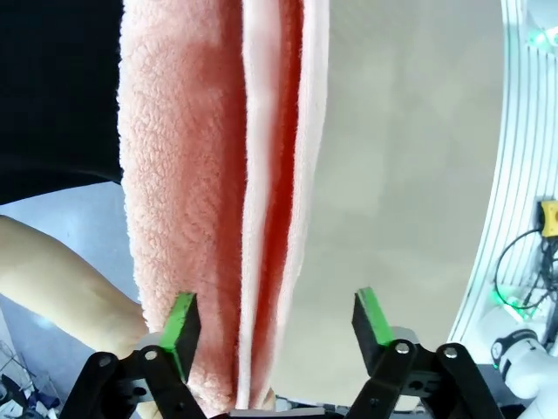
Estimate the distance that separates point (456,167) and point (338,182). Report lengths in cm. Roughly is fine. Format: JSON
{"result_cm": 21}

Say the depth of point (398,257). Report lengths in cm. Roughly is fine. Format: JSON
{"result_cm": 54}

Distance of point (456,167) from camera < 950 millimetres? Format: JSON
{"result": true}

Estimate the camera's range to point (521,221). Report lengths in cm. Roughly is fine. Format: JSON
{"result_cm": 60}

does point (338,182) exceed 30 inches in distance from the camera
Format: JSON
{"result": false}

